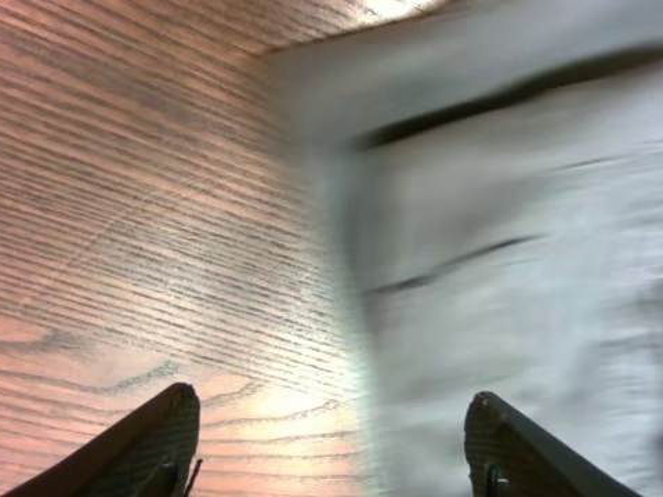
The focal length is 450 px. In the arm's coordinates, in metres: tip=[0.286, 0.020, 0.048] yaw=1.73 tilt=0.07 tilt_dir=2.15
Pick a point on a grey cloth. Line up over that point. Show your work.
Grey cloth: at (553, 228)
Spot straight below the gripper: (321, 276)
Error right in the image ~ 0.077 m
Error up in the image ~ 0.016 m
Image right, in the arm's axes = (cos(yaw), sin(yaw)) = (cos(1.73), sin(1.73)) = (-0.159, 0.987)
Image up, in the arm's axes = (-sin(yaw), cos(yaw)) = (-0.987, -0.159)
Move = error right * image right + error up * image up = 0.077 * (-0.159, 0.987) + 0.016 * (-0.987, -0.159) = (-0.028, 0.073) m
Goal = tip + move = (0.286, 0.020) + (-0.028, 0.073) = (0.258, 0.093) m
Length of the move = sqrt((-0.028)**2 + 0.073**2) = 0.078 m
Already lined up (within 0.02 m)? 0.078 >= 0.02, so no
